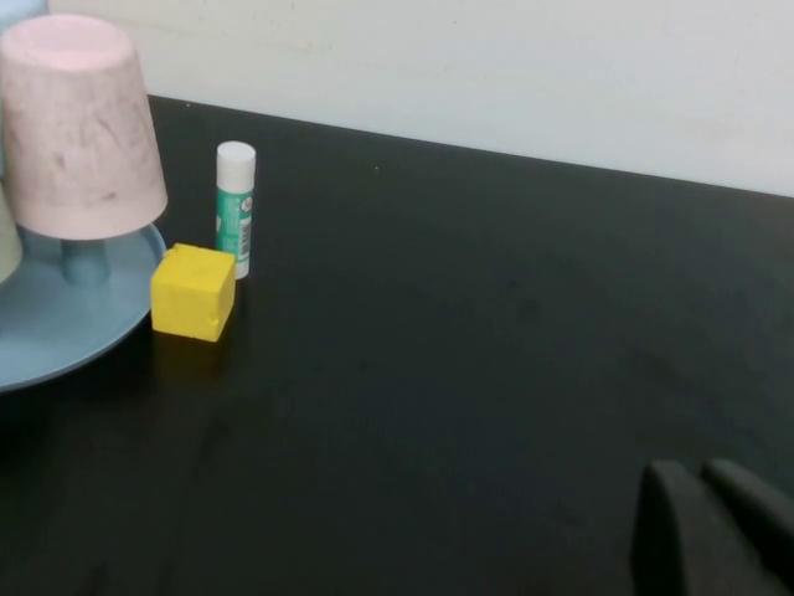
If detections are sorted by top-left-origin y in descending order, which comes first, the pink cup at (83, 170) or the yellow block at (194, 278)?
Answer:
The yellow block.
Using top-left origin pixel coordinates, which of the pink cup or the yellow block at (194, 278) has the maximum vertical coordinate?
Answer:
The yellow block.
